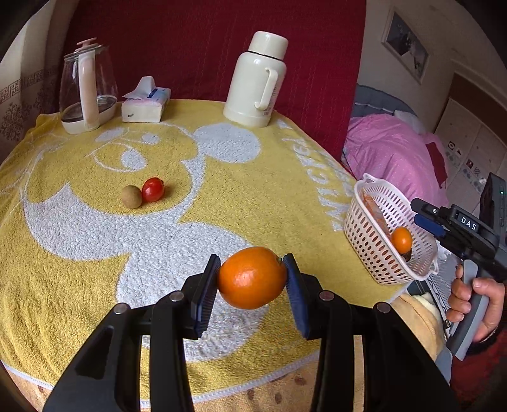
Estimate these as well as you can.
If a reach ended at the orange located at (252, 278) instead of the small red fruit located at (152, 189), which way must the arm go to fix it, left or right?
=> left
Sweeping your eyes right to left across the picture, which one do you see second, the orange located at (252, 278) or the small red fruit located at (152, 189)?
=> the small red fruit
